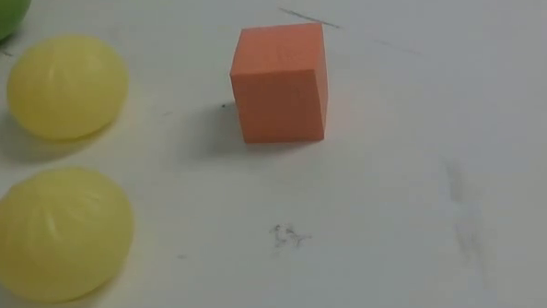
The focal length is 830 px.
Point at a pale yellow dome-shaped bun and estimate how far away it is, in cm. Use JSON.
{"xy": [61, 217], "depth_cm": 29.0}
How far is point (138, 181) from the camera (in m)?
0.35
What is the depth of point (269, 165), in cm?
34.3
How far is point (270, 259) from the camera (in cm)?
30.4
